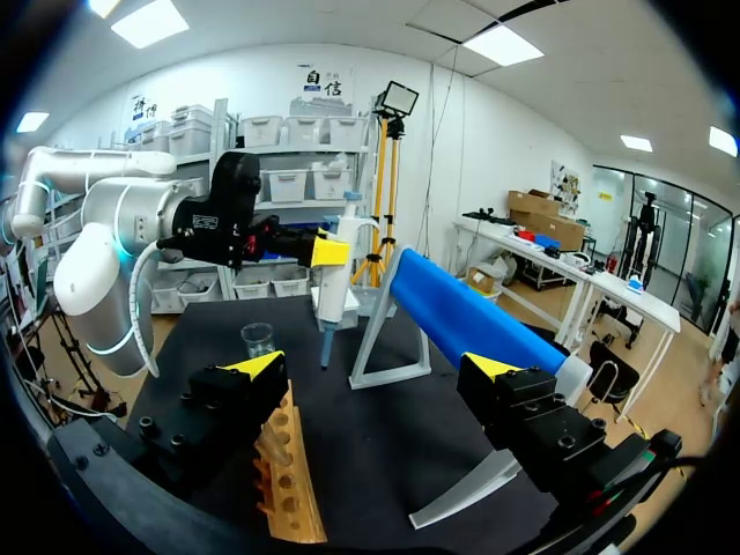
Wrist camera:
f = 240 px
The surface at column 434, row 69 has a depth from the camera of 2.02m.
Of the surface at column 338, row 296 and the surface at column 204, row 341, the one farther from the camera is the surface at column 204, row 341.
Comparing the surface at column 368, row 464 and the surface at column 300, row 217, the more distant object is the surface at column 300, row 217.
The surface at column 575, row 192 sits 3.32m from the camera.
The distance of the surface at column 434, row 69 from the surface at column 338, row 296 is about 2.98m.
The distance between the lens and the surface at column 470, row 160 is 2.55m.
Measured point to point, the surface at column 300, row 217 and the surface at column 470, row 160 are 2.05m apart.
